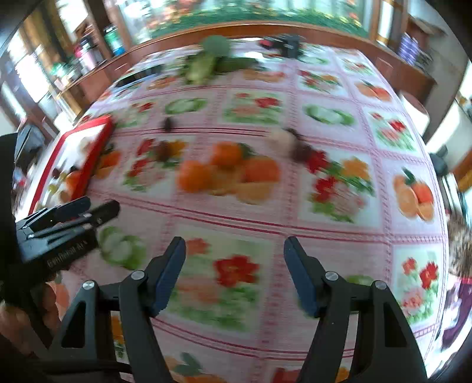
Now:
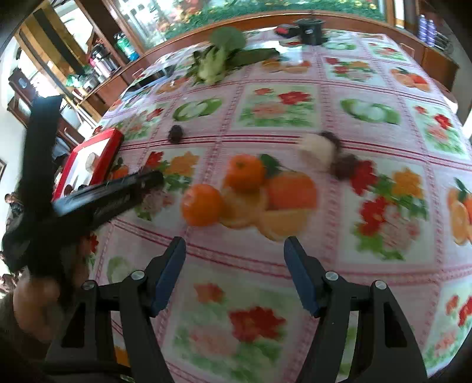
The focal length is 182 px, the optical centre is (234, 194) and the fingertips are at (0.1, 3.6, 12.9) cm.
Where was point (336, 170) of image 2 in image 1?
[295, 156]
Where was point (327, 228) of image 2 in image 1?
[288, 196]
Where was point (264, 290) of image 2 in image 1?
[241, 241]
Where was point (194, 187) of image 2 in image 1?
[183, 166]
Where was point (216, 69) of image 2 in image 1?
[204, 73]
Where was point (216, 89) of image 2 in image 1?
[203, 90]
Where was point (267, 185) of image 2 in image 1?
[242, 165]
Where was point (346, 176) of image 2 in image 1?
[303, 160]
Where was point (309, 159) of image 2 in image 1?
[275, 147]
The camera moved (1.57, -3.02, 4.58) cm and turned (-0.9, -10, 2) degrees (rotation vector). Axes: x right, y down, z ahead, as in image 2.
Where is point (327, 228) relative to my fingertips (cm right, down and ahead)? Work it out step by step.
In image 1: (288, 196)
Lens distortion: too large to triangulate
Estimated depth ~ 12.7 cm
Right of the camera ~ 7.3 cm
Down from the camera ~ 2.7 cm
Offset = (right, down, depth) - fingertips = (7.3, 2.7, 12.7) - (0.1, 3.6, 12.9) = (7.2, -0.9, -0.2) cm
Between the fingers? no
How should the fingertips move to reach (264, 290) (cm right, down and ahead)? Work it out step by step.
In image 1: (241, 241)
Lens distortion: too large to triangulate
Estimated depth ~ 12.1 cm
Right of the camera ~ 2.3 cm
Down from the camera ~ 7.2 cm
Offset = (right, down, depth) - fingertips = (2.3, 7.2, 12.1) - (0.1, 3.6, 12.9) = (2.2, 3.6, -0.8) cm
Between the fingers? no
